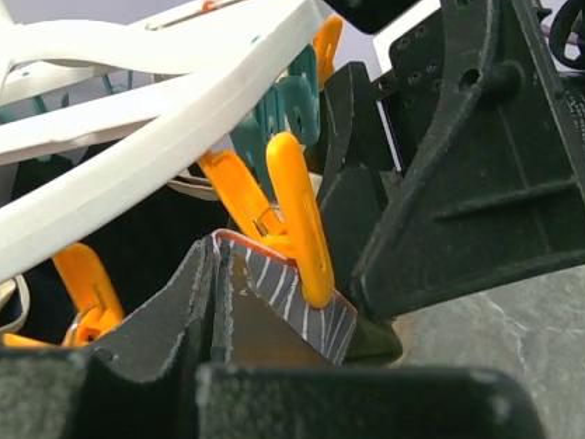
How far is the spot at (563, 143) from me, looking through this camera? Estimated at 6.7 inches.
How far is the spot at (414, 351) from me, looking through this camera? Estimated at 27.7 inches.
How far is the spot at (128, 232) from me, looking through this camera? Estimated at 21.0 inches.
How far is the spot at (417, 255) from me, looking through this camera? Estimated at 6.0 inches.
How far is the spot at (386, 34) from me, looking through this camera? Estimated at 9.7 inches.
